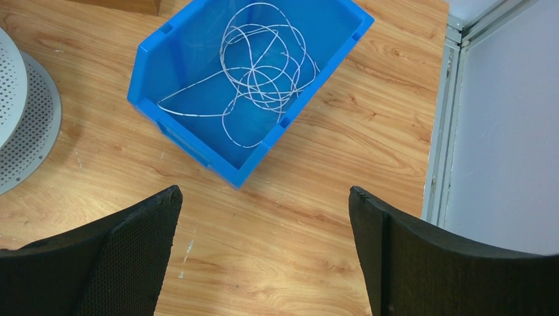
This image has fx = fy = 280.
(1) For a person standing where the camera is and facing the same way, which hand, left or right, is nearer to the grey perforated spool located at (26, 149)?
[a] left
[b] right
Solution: a
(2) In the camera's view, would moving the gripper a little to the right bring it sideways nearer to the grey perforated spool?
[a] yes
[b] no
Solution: b
